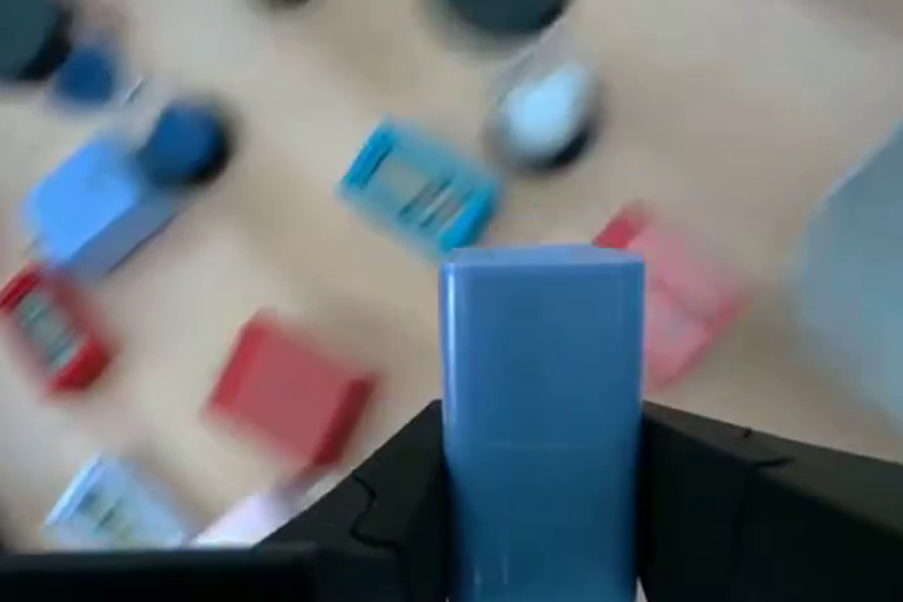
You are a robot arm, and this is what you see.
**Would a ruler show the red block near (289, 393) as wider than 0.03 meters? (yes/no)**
Yes

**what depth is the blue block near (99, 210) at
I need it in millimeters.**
Approximately 275 millimeters

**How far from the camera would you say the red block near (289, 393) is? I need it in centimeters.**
Approximately 23.9 centimeters

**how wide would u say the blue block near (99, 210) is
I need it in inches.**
Approximately 2.4 inches

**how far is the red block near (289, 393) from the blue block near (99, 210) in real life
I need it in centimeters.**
Approximately 13.4 centimeters

